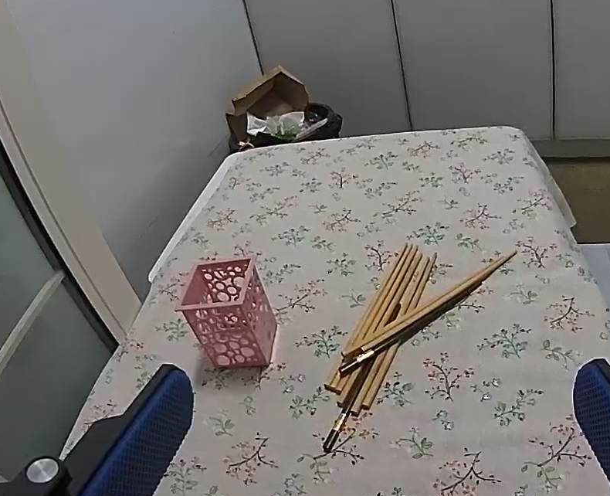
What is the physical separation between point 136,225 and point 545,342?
0.718 m

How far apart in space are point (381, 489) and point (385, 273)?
28.9cm

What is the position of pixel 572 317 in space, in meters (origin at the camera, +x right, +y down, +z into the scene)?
(0.282, 0.076, 0.447)

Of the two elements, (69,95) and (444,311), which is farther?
(69,95)

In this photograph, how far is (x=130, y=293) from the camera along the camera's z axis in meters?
0.662

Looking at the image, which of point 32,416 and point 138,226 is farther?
point 138,226

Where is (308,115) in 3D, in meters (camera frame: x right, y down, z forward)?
(0.003, -0.317, 1.117)

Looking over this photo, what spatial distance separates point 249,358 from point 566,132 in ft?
3.547

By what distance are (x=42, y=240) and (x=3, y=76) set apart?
19.9 centimetres

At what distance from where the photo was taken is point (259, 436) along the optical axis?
0.451m

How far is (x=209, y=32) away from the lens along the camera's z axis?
3.450ft

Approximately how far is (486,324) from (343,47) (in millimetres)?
943

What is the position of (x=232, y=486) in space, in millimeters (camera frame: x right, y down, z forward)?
(-75, 223, 409)

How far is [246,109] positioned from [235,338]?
765 mm

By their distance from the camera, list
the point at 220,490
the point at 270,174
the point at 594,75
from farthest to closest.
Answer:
the point at 594,75 > the point at 270,174 > the point at 220,490

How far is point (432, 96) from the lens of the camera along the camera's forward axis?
47.24 inches

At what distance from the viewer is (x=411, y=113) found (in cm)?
125.2

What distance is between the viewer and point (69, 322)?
557mm

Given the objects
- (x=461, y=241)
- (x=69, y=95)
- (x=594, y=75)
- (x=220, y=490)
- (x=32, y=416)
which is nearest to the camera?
(x=220, y=490)

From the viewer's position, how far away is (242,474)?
16.45 inches

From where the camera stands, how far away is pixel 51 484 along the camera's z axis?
71 mm

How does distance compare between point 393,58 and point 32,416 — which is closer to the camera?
point 32,416

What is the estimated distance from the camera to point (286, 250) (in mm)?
685
